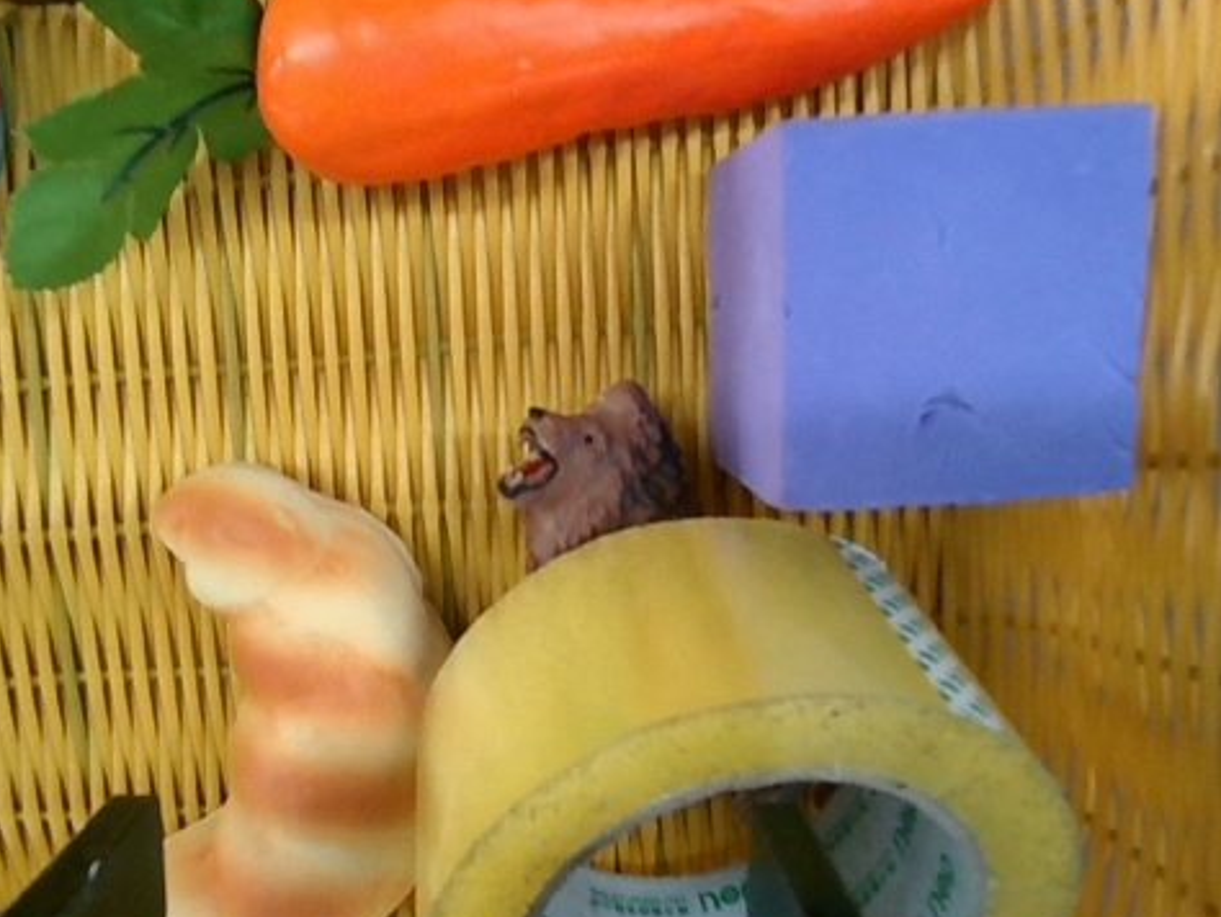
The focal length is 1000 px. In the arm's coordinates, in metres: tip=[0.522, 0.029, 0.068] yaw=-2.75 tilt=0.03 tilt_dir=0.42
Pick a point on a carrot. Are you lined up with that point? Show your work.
Carrot: at (418, 57)
Spot straight below the gripper: (466, 824)
Gap right in the picture ~ -0.008 m
Gap up in the picture ~ 0.130 m
Picture right, in the arm's axes = (cos(yaw), sin(yaw)) = (cos(-2.75), sin(-2.75)) = (-0.924, -0.382)
Picture up, in the arm's axes = (-sin(yaw), cos(yaw)) = (0.382, -0.924)
Move = gap right * picture right + gap up * picture up = -0.008 * (-0.924, -0.382) + 0.130 * (0.382, -0.924) = (0.057, -0.117) m
New position = tip + move = (0.522, 0.029) + (0.057, -0.117) = (0.579, -0.088) m
Length of the move = sqrt(0.057**2 + (-0.117)**2) = 0.130 m
Lined up (within 0.02 m)? 0.130 >= 0.02, so no
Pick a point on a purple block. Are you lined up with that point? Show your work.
Purple block: at (928, 276)
Spot straight below the gripper: (466, 824)
Gap right in the picture ~ 0.074 m
Gap up in the picture ~ 0.088 m
Picture right, in the arm's axes = (cos(yaw), sin(yaw)) = (cos(-2.75), sin(-2.75)) = (-0.924, -0.382)
Picture up, in the arm's axes = (-sin(yaw), cos(yaw)) = (0.382, -0.924)
Move = gap right * picture right + gap up * picture up = 0.074 * (-0.924, -0.382) + 0.088 * (0.382, -0.924) = (-0.035, -0.110) m
New position = tip + move = (0.522, 0.029) + (-0.035, -0.110) = (0.487, -0.081) m
Length of the move = sqrt((-0.035)**2 + (-0.110)**2) = 0.115 m
Lined up (within 0.02 m)? 0.115 >= 0.02, so no
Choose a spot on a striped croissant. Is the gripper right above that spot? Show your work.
Striped croissant: at (282, 882)
Spot straight below the gripper: (466, 824)
Gap right in the picture ~ -0.040 m
Gap up in the picture ~ -0.028 m
Picture right, in the arm's axes = (cos(yaw), sin(yaw)) = (cos(-2.75), sin(-2.75)) = (-0.924, -0.382)
Picture up, in the arm's axes = (-sin(yaw), cos(yaw)) = (0.382, -0.924)
Move = gap right * picture right + gap up * picture up = -0.040 * (-0.924, -0.382) + (-0.028) * (0.382, -0.924) = (0.026, 0.041) m
New position = tip + move = (0.522, 0.029) + (0.026, 0.041) = (0.548, 0.070) m
Length of the move = sqrt(0.026**2 + 0.041**2) = 0.049 m
Lined up (within 0.02 m)? 0.049 >= 0.02, so no
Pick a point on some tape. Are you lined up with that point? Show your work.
Tape: at (699, 658)
Spot straight below the gripper: (466, 824)
Gap right in the picture ~ 0.037 m
Gap up in the picture ~ 0.030 m
Picture right, in the arm's axes = (cos(yaw), sin(yaw)) = (cos(-2.75), sin(-2.75)) = (-0.924, -0.382)
Picture up, in the arm's axes = (-sin(yaw), cos(yaw)) = (0.382, -0.924)
Move = gap right * picture right + gap up * picture up = 0.037 * (-0.924, -0.382) + 0.030 * (0.382, -0.924) = (-0.023, -0.042) m
New position = tip + move = (0.522, 0.029) + (-0.023, -0.042) = (0.499, -0.013) m
Length of the move = sqrt((-0.023)**2 + (-0.042)**2) = 0.048 m
Lined up (within 0.02 m)? 0.048 >= 0.02, so no
